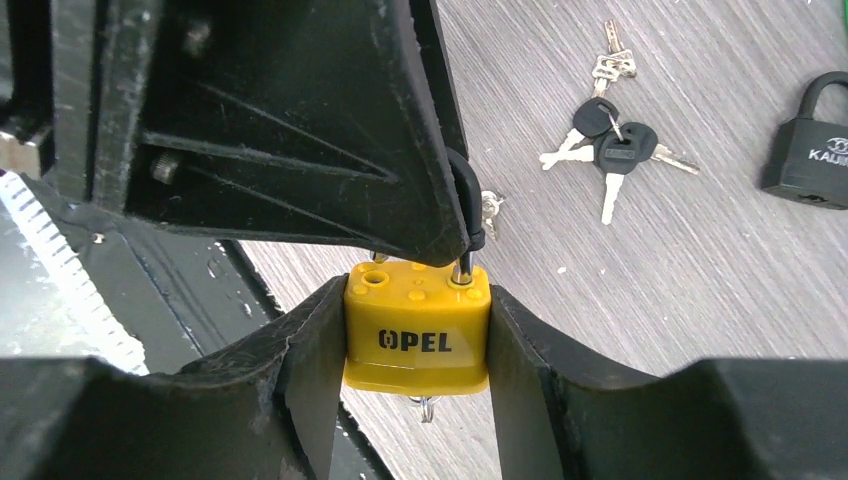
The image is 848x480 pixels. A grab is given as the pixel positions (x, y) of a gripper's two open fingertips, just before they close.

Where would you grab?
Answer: [[577, 170], [636, 120]]

